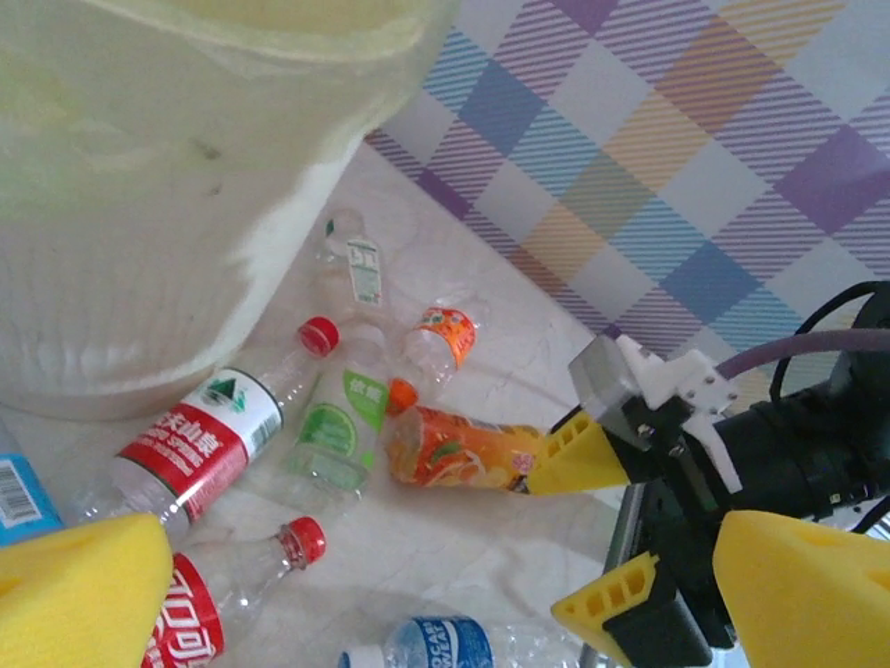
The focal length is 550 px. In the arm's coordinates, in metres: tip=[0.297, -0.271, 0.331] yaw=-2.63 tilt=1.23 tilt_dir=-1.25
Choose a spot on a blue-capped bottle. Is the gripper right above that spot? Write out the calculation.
Blue-capped bottle: at (29, 515)
Going straight down, the gripper lands: below the picture
Error right in the picture ≈ -0.102 m
Error up in the picture ≈ 0.079 m
Picture right, in the arm's axes = (cos(yaw), sin(yaw)) = (cos(-2.63), sin(-2.63)) = (-0.872, -0.490)
Picture up, in the arm's axes = (-sin(yaw), cos(yaw)) = (0.490, -0.872)
Move = error right × picture right + error up × picture up = -0.102 × (-0.872, -0.490) + 0.079 × (0.490, -0.872) = (0.128, -0.019) m
New position = tip + move = (0.297, -0.271) + (0.128, -0.019) = (0.425, -0.290) m
Length of the move = √(0.128² + (-0.019)²) = 0.129 m
Lined up (within 0.02 m)? 0.129 ≥ 0.02, so no
